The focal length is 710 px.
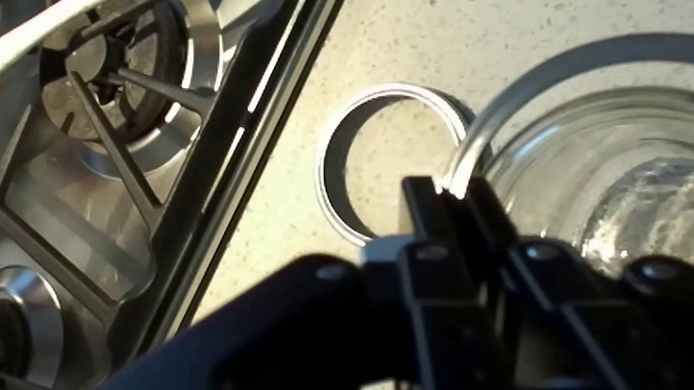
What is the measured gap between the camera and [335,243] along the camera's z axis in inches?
15.10

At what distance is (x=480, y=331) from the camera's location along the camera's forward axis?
0.10 m

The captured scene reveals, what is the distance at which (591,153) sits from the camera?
202 millimetres

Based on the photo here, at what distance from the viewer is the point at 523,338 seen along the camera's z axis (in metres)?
0.13

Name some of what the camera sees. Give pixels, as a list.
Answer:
- loose ring (402,91)

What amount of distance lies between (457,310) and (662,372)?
28 millimetres

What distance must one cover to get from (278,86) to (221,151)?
0.05 metres

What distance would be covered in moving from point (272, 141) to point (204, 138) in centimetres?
4.2

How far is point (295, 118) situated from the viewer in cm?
40.1

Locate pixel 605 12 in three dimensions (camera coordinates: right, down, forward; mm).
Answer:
(119, -85, 329)

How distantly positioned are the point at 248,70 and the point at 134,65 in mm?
115

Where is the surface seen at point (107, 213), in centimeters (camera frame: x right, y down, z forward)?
(-17.3, 1.3, 50.2)

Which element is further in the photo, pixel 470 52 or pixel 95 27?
pixel 95 27

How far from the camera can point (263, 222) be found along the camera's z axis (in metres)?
0.41

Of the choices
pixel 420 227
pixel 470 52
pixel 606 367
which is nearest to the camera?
pixel 606 367

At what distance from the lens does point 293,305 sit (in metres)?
0.11

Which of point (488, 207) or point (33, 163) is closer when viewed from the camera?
point (488, 207)

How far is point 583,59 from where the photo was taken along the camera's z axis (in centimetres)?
19.4
